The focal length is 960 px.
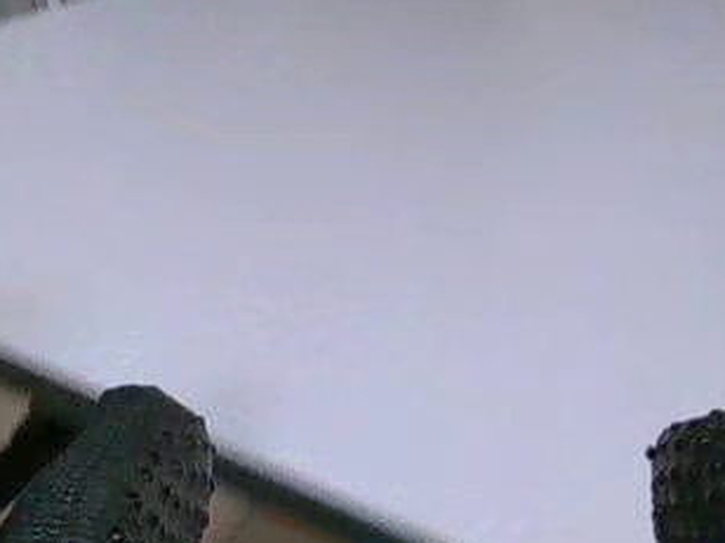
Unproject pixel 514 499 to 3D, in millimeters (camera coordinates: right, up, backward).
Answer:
(39, -59, -241)

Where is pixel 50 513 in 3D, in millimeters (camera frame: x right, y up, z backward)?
(-24, -19, -72)

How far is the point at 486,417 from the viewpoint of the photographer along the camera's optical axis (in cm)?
26.7

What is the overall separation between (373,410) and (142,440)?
0.603 ft

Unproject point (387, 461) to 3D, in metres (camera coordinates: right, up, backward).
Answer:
(0.006, -0.050, -0.247)

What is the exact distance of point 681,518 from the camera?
9.3 centimetres

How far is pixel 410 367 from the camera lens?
282 mm

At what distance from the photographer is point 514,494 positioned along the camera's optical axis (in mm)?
242

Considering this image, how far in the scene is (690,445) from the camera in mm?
94

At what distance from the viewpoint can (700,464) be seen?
9.1 centimetres

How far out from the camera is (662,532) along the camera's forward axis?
0.321 feet

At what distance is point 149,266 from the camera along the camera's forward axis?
31.5 centimetres

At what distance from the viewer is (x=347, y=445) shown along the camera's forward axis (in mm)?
251
